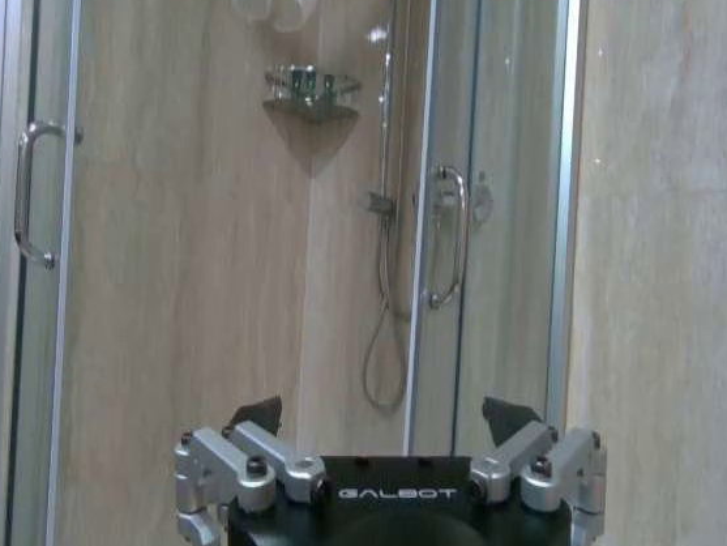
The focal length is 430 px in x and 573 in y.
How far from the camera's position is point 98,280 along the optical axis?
1.03 metres

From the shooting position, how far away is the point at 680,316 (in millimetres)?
744

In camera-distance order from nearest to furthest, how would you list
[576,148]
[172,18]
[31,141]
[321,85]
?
1. [31,141]
2. [576,148]
3. [172,18]
4. [321,85]

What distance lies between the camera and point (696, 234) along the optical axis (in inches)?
28.99

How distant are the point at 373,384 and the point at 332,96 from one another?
2.234ft

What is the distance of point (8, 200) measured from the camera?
33.55 inches

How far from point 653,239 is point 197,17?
3.843 ft

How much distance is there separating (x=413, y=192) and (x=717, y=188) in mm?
640

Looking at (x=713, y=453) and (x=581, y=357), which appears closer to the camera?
(x=713, y=453)

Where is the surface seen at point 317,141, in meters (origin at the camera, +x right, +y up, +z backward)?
(-0.156, 0.338, -1.447)

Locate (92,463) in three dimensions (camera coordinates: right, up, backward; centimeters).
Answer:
(-66.6, -34.9, -103.4)

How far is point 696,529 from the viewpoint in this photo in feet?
2.34

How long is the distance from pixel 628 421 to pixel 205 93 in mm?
1181

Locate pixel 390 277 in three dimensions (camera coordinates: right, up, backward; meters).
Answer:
(0.077, -0.008, -1.196)

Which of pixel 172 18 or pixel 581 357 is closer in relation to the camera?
pixel 581 357

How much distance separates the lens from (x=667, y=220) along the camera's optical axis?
76.4 cm

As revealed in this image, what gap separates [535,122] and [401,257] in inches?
17.18

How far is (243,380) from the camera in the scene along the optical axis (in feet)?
4.34

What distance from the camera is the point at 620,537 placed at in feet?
2.60

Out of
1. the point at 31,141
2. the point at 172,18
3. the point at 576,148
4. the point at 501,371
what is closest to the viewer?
the point at 31,141

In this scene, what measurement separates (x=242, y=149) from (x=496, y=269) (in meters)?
0.79

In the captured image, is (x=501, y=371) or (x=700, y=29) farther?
(x=501, y=371)

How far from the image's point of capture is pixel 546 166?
0.89 meters
